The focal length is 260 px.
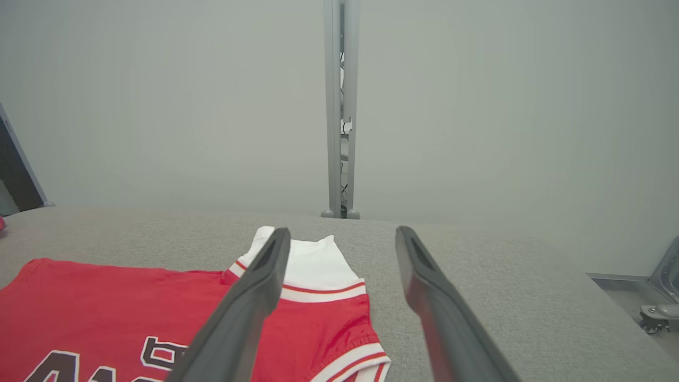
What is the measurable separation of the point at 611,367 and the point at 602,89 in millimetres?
611

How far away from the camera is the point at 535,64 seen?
1.763 feet

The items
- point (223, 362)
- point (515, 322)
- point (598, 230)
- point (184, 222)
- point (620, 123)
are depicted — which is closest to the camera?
point (223, 362)

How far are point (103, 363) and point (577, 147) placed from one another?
2.902ft

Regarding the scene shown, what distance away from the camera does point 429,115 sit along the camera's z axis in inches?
24.09

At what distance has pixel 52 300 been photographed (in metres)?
0.26

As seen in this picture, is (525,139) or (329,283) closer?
(329,283)

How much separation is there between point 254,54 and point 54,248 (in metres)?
0.52

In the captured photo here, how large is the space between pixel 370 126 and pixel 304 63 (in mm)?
207

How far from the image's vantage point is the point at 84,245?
36.4 centimetres

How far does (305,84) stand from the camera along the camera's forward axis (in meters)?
0.61

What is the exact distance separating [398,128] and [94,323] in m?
0.62

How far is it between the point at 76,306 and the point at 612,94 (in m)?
0.96

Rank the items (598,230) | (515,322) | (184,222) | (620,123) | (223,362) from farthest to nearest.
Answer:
(598,230) > (620,123) > (184,222) > (515,322) > (223,362)

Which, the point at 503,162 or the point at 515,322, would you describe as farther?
the point at 503,162

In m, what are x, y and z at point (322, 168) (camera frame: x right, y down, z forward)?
(-0.044, -0.114, 0.692)

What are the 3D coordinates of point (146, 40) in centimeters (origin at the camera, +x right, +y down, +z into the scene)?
(-45.3, -40.3, 59.8)

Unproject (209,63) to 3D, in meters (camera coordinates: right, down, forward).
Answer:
(-0.304, -0.347, 0.608)

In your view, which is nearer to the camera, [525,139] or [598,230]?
[525,139]

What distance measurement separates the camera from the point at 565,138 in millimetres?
588

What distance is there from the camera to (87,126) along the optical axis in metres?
0.70

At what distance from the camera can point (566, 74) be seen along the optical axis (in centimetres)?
53.5

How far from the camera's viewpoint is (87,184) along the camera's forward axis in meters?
0.78
